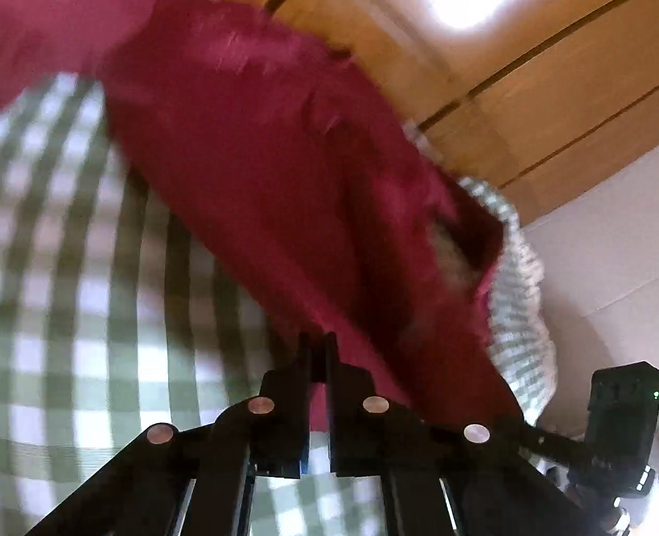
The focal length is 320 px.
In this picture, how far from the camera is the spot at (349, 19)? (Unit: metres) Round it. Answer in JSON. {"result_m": 0.40}
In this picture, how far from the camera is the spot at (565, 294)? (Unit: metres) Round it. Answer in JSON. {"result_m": 0.95}
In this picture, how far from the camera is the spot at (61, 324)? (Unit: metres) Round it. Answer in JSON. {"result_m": 0.11}
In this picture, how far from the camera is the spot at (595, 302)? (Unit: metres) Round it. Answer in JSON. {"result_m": 0.86}
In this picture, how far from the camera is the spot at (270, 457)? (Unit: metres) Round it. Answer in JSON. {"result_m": 0.06}
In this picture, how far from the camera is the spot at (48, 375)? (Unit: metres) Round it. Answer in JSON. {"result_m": 0.09}
